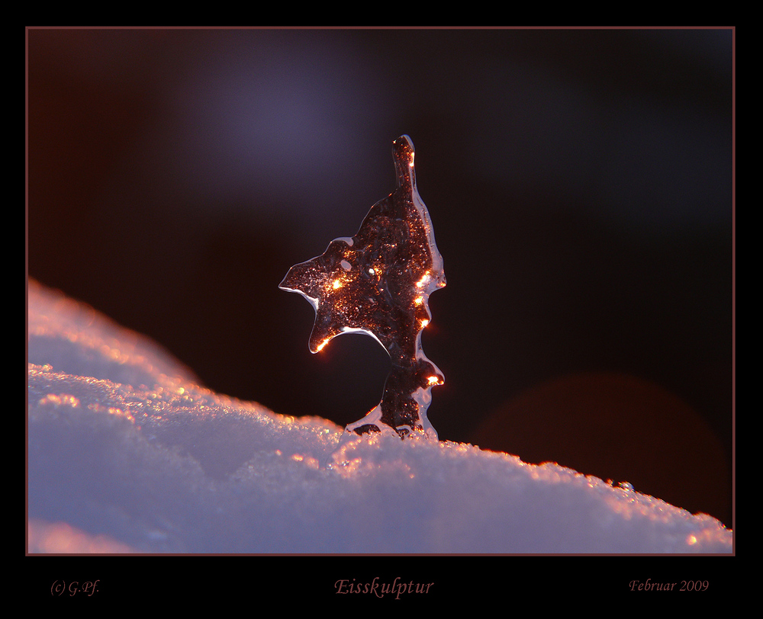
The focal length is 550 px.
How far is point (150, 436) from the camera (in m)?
0.078
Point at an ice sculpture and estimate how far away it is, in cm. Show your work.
Position in the image: (381, 298)
Endpoints: (388, 428), (393, 142)
Apparent size = √((393 - 388)² + (428 - 142)²) = 286 px
Physical size ≈ 4.7 cm
Depth = focal length · physical size / apparent size = 550 · 4.7 / 286 = 9.0 cm
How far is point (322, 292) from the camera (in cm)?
9.1
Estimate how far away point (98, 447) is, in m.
0.075
